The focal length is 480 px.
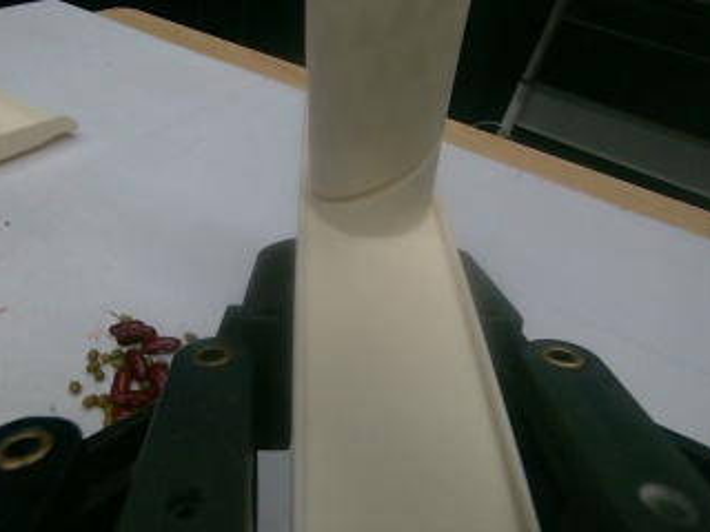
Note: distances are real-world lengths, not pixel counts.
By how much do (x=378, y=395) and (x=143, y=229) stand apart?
22.2 centimetres

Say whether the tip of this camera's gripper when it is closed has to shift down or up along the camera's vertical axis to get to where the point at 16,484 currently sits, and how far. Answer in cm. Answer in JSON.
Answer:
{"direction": "down", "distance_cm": 1.8}

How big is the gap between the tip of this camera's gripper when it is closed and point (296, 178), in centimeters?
22.3

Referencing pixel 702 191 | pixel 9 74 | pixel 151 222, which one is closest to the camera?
pixel 151 222

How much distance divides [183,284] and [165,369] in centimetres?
5.1

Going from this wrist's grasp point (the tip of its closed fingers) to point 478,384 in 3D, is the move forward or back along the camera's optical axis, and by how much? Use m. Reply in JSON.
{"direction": "back", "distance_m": 0.039}

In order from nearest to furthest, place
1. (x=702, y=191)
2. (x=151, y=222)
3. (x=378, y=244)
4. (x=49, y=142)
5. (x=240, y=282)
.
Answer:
(x=378, y=244), (x=240, y=282), (x=151, y=222), (x=49, y=142), (x=702, y=191)

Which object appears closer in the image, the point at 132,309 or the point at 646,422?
the point at 646,422

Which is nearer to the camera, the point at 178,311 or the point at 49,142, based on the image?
the point at 178,311

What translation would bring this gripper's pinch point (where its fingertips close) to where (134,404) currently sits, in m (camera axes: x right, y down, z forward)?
(-0.085, 0.047, 0.066)

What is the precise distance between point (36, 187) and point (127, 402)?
6.34 inches

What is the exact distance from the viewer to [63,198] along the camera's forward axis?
26.2cm

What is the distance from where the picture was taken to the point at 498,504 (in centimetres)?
6.1

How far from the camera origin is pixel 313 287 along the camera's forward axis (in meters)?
0.09

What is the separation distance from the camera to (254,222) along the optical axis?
0.28 meters

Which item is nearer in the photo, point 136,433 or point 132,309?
point 136,433

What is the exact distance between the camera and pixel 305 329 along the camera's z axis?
79 millimetres

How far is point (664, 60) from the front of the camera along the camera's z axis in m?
1.38

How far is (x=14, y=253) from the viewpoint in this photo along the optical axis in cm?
22.4

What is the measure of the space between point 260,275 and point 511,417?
0.164ft

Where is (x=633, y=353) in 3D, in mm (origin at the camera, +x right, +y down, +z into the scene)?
(144, 46, 261)

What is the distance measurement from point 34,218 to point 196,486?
255mm

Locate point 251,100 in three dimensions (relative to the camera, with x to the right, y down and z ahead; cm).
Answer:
(-8.7, -13.8, 39.8)

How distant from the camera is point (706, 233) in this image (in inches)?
15.85

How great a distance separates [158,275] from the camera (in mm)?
232

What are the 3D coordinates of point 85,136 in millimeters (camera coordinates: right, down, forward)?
(-182, -88, 312)

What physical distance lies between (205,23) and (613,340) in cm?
144.4
